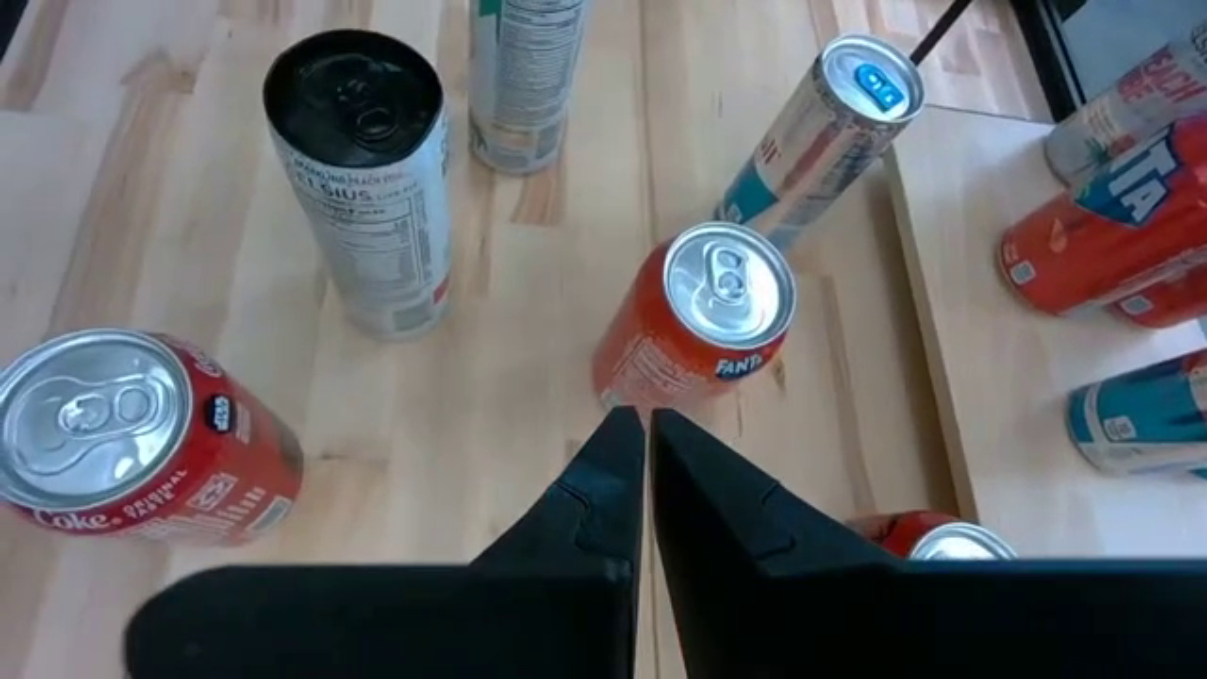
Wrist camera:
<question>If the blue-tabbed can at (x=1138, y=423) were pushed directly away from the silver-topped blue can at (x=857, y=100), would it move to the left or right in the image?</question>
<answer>right</answer>
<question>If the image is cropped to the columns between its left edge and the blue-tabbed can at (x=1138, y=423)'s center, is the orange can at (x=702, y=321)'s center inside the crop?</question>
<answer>yes</answer>
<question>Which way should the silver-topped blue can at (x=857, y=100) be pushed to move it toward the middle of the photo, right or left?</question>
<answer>left</answer>
